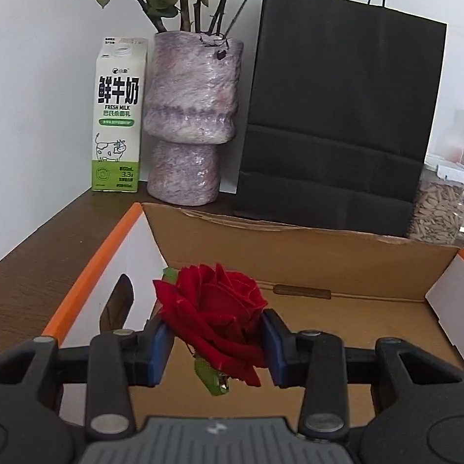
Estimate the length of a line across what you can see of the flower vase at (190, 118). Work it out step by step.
Physical span ~ 12.5 cm
Edges: (144, 114), (233, 123)
Span in pixels = sqrt((233 - 144)**2 + (123 - 114)**2) = 89 px
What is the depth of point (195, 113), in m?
0.47
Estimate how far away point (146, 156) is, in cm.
55.7
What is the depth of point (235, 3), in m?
0.49
